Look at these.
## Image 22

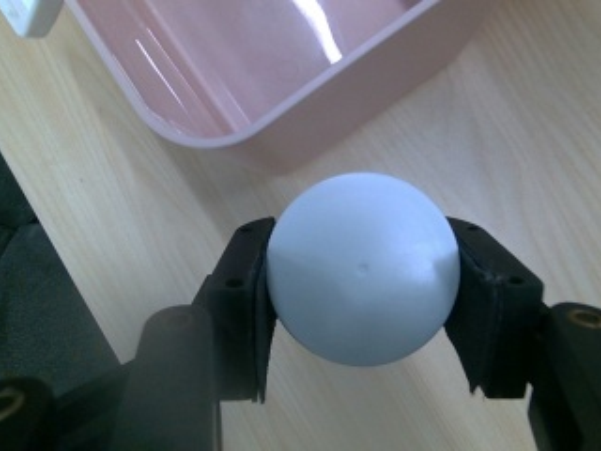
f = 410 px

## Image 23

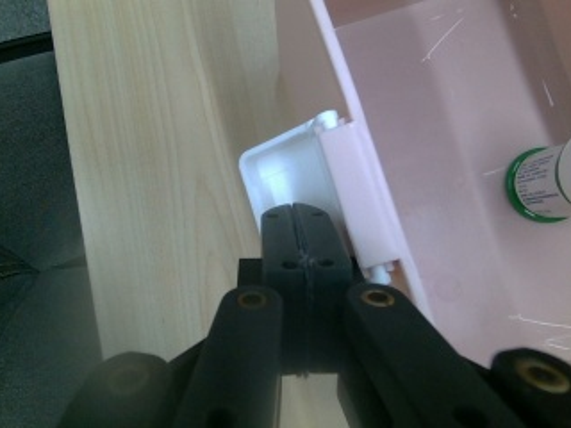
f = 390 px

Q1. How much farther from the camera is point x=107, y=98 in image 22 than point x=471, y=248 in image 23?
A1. 46 mm

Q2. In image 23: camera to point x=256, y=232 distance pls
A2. approx. 213 mm

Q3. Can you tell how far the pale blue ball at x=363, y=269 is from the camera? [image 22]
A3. approx. 81 mm

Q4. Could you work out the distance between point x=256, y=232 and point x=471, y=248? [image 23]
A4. approx. 115 mm

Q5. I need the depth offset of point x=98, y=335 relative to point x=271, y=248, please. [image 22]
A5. approx. 237 mm

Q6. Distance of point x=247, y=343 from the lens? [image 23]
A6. approx. 62 mm

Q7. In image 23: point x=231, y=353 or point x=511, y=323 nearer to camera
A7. point x=231, y=353

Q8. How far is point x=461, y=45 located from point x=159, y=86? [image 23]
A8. approx. 171 mm

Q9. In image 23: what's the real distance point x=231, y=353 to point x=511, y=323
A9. approx. 199 mm

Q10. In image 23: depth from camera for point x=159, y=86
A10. approx. 219 mm

